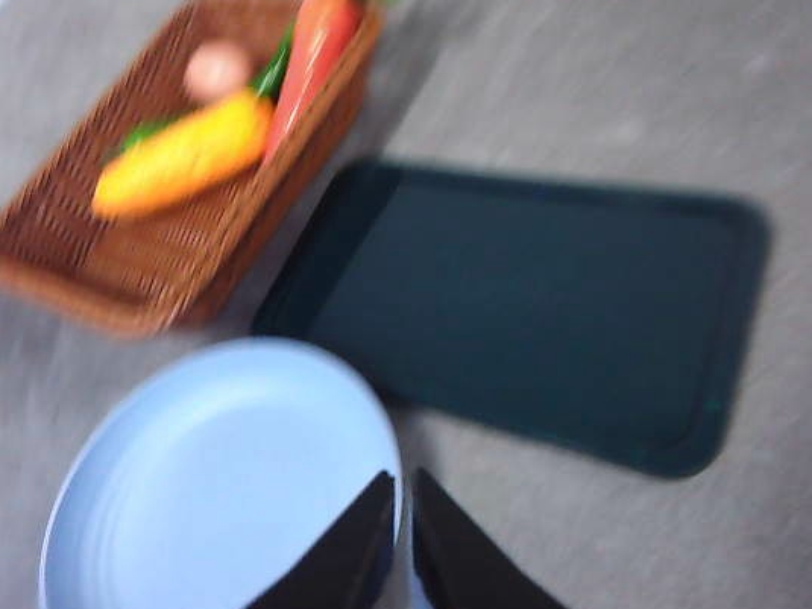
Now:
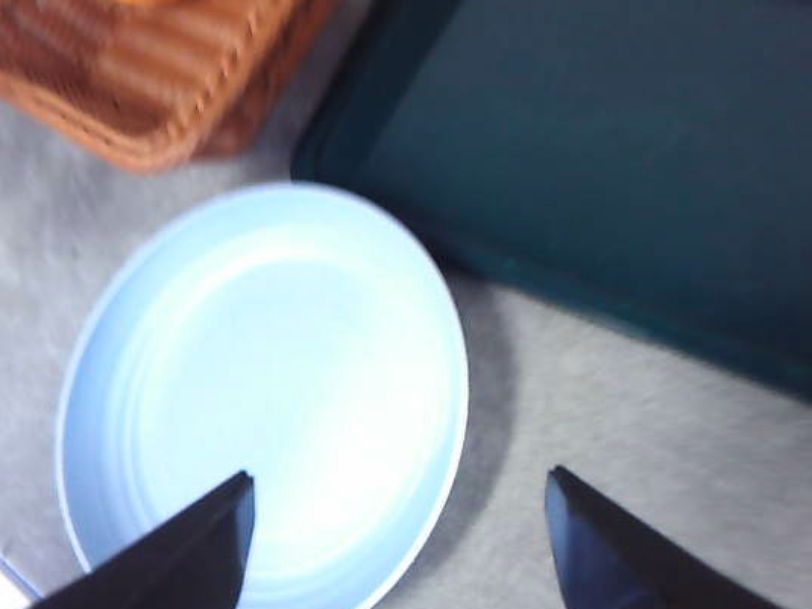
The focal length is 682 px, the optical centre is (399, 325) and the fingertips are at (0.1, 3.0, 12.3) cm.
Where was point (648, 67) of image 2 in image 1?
[522, 250]
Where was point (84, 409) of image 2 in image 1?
[66, 535]
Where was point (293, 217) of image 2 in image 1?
[255, 368]
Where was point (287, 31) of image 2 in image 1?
[247, 234]
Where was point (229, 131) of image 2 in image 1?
[201, 306]
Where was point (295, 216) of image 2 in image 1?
[256, 367]
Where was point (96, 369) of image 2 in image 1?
[79, 500]
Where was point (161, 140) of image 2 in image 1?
[144, 315]
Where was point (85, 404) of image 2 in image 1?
[68, 530]
